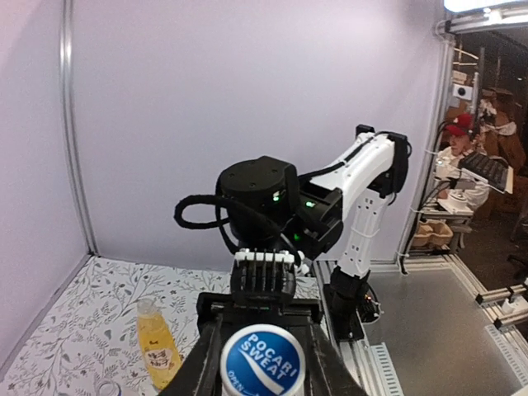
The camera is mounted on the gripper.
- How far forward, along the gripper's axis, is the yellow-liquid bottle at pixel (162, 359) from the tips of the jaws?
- approximately 17 centimeters
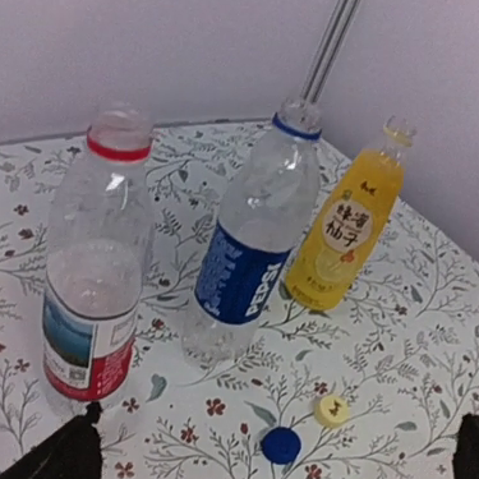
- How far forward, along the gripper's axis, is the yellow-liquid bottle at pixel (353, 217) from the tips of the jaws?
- approximately 30 centimeters
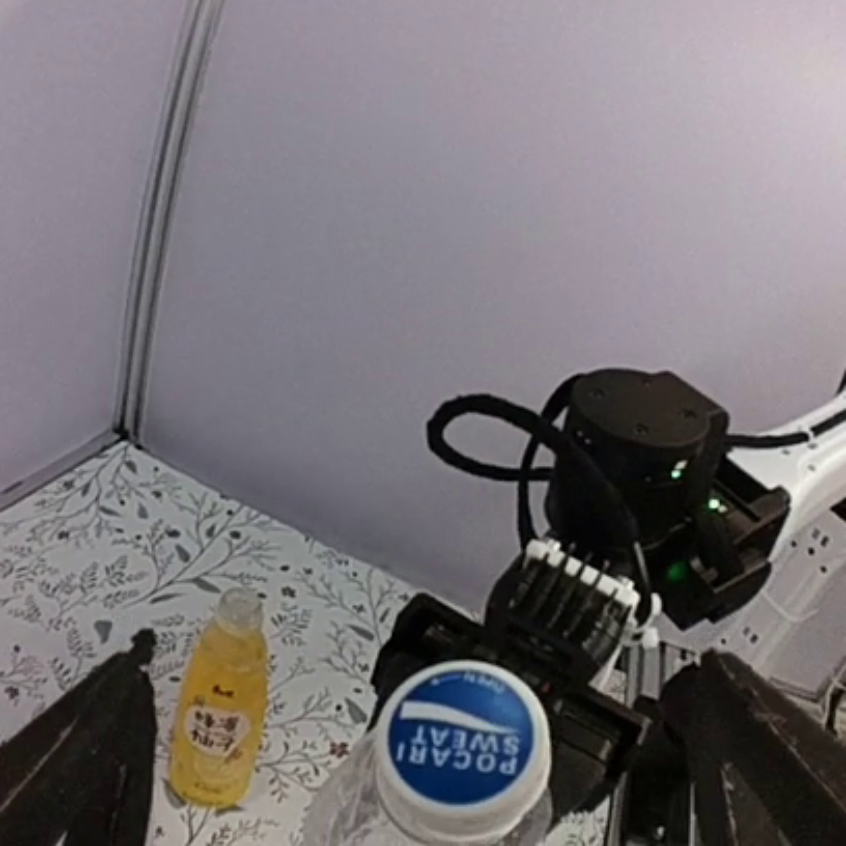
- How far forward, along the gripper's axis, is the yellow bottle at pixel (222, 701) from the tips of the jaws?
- approximately 21 centimeters
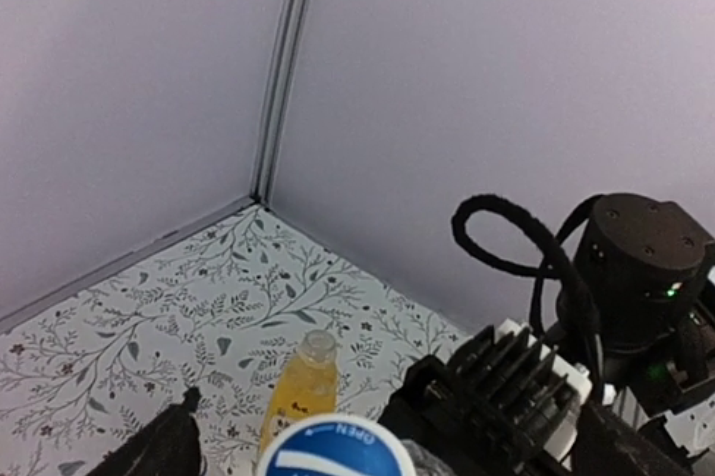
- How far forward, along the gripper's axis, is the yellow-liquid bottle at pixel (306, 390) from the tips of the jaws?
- approximately 21 centimeters
